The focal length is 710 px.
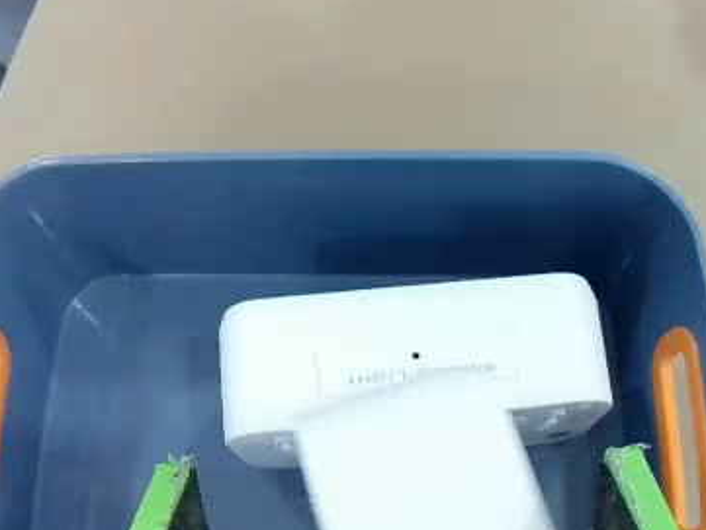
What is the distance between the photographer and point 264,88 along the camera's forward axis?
39.0 cm

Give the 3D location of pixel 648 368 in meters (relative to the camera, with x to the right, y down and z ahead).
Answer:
(0.118, 0.041, 0.265)

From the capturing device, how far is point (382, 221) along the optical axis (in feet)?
0.940

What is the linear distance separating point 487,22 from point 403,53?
58 millimetres

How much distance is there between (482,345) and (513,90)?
20.2 cm

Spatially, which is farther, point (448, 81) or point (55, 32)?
point (55, 32)

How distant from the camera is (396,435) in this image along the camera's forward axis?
0.695ft

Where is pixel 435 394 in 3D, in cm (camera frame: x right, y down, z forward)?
(2.5, 4.0, 21.8)

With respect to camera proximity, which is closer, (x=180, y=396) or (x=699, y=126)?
(x=180, y=396)

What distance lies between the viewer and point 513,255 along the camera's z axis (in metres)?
0.304

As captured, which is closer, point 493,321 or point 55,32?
point 493,321

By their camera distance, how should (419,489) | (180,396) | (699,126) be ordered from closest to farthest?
(419,489)
(180,396)
(699,126)

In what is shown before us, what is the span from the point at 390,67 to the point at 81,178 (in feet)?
0.645

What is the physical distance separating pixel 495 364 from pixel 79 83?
1.020ft

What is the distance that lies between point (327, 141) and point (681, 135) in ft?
0.651

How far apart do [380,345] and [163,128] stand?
212mm

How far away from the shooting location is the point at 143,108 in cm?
38.9

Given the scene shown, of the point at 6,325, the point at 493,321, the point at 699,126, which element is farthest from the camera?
the point at 699,126

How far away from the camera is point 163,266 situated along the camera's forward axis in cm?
32.5

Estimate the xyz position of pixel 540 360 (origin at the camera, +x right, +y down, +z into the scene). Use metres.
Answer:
(0.062, 0.032, 0.228)

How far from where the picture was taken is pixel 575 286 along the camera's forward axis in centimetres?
23.9

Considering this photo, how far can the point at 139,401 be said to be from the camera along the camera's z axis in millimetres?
305

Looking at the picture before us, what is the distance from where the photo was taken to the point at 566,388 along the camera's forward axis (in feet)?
0.732
